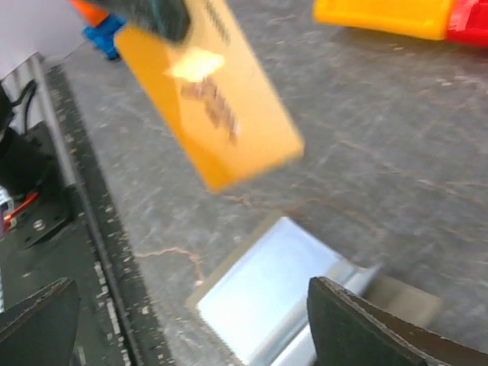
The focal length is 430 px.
How far does the yellow bin at (409, 14) sit from the gripper fingertips in cm?
30.6 centimetres
